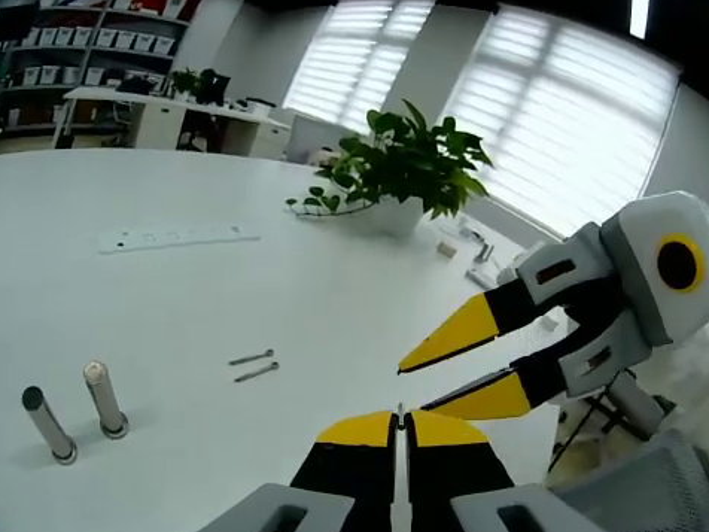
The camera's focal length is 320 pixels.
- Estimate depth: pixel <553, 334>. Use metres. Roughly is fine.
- around 0.66 m
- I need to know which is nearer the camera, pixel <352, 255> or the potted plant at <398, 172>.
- pixel <352, 255>
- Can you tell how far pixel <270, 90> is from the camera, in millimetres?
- around 4008 mm
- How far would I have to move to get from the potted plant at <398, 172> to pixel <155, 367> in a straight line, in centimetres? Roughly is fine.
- around 68 cm
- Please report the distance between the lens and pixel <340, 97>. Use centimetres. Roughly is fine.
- around 321 cm
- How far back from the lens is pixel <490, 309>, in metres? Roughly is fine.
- around 0.13 m
